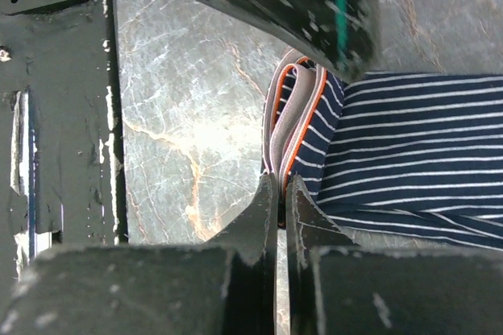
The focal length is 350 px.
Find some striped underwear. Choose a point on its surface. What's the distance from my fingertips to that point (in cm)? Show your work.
Where the fingertips would meet: pixel (283, 182), depth: about 15.0 cm
Striped underwear: pixel (471, 161), depth: about 18.1 cm
Forward = object depth - fingertip depth = 18.1 - 15.0 = 3.1 cm
Right of the fingertips: about 9.7 cm
Down from the fingertips: about -0.7 cm
Distance = sqrt(forward^2 + right^2 + down^2) = sqrt(3.1^2 + 9.7^2 + (-0.7)^2) = 10.2 cm
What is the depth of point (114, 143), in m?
0.227
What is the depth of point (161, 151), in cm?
22.0
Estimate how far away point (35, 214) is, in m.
0.227
